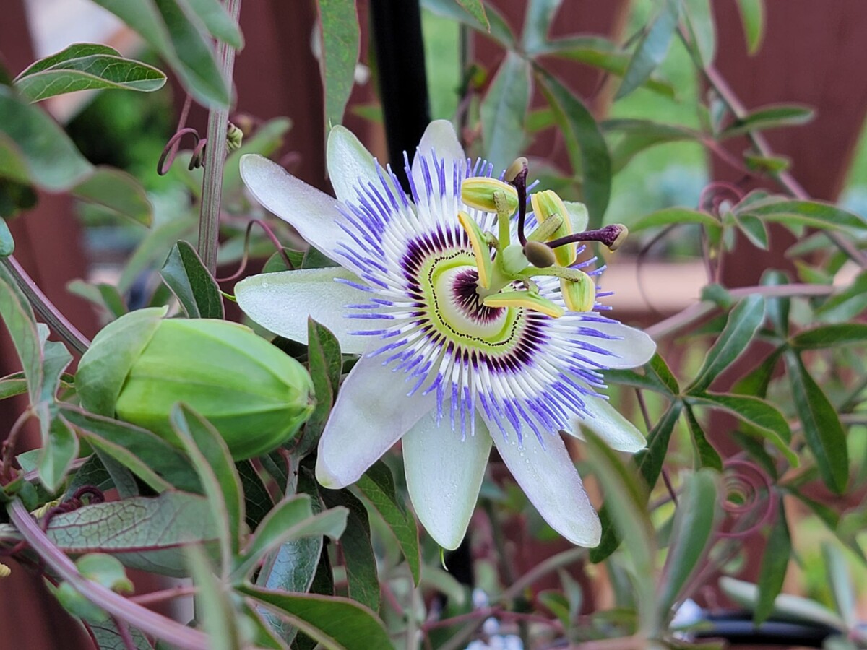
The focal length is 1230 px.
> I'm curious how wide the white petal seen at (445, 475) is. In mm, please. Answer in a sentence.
The white petal seen at (445, 475) is roughly 15 millimeters across.
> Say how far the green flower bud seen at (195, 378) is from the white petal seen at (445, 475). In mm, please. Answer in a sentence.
Measured in 3D, the distance from the green flower bud seen at (195, 378) to the white petal seen at (445, 475) is 62 millimeters.
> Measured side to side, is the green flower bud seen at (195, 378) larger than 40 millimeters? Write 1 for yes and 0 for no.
0
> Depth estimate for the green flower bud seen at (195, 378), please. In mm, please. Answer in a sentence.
The green flower bud seen at (195, 378) has a depth from the camera of 202 millimeters.
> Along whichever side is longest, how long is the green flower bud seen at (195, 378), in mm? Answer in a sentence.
Judging from the image, the green flower bud seen at (195, 378) is about 39 millimeters long.
